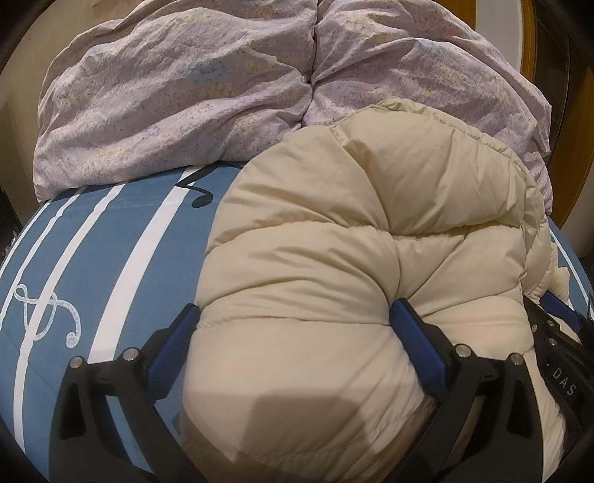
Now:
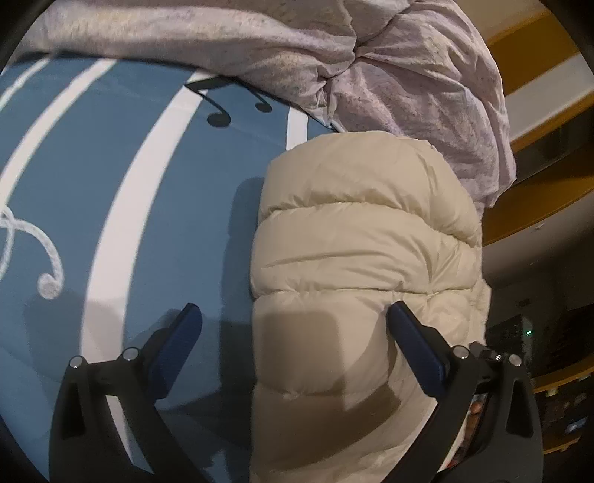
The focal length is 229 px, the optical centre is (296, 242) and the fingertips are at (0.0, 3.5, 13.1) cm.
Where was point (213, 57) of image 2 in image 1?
[191, 153]
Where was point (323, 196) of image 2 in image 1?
[236, 227]
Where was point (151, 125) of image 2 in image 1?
[147, 223]
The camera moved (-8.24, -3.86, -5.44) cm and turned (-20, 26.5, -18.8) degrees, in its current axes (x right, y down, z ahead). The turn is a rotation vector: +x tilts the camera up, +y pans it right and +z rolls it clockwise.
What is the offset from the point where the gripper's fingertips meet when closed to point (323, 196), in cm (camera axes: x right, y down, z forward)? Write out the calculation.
Same point in image 1: (236, 227)
Lens distortion: small
Corrected for the turn = (236, 227) rotated by (20, -26.5, 18.8) degrees = (108, 72)
Disparity in x = 108 - 323 = -215 px
Pixels from centre = 108 - 296 = -188 px
Depth = (focal length × move right - pixels from centre × move ahead) / disparity = (229 × (-8.24) - (-188) × (-5.44)) / (-215) = (-1886.96 - 1022.72) / (-215) = -2909.68 / (-215) = 13.5 cm
Right of the camera = (x - centre x) × depth / focal length = (323 - 296) × 13.5 / 229 = 1.6 cm
Down from the camera = (y - centre y) × depth / focal length = (196 - 242) × 13.5 / 229 = -2.7 cm
From the fingertips = (right, down, depth) - fingertips = (1.6, -2.7, 13.5) - (0.0, 3.5, 13.1) = (1.6, -6.2, 0.4) cm
Between the fingers? no
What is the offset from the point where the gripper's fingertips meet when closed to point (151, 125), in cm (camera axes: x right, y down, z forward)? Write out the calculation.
Same point in image 1: (147, 223)
Lens distortion: noticeable, but triangulation still works here
Corrected for the turn = (147, 223) rotated by (20, -26.5, 18.8) degrees = (-111, -40)
Disparity in x = -111 - 151 = -262 px
Pixels from centre = -111 - 296 = -407 px
Depth = (focal length × move right - pixels from centre × move ahead) / disparity = (229 × (-8.24) - (-407) × (-5.44)) / (-262) = (-1886.96 - 2214.08) / (-262) = -4101.04 / (-262) = 15.7 cm
Right of the camera ≈ -13.2 cm
Down from the camera ≈ -10.7 cm
From the fingertips = (right, down, depth) - fingertips = (-13.2, -10.7, 15.7) - (0.0, 3.5, 13.1) = (-13.2, -14.2, 2.6) cm
Between the fingers? no
